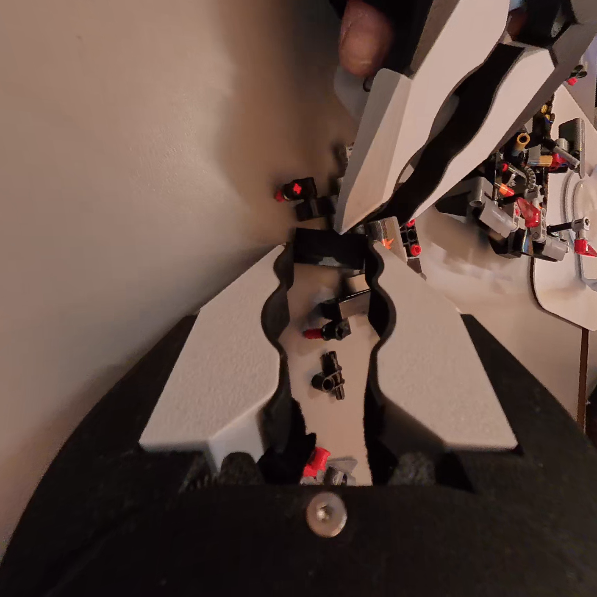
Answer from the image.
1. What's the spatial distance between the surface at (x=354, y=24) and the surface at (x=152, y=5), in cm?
7.5 centimeters
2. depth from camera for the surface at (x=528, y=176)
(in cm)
It's about 22.2 centimeters away.
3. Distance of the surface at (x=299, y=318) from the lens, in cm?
That's 16.1 centimeters.
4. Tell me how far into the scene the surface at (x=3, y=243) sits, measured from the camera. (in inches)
Roughly 4.3 inches from the viewpoint.
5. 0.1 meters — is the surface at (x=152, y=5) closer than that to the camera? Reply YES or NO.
NO.
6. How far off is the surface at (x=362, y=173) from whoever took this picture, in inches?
It's about 5.0 inches away.
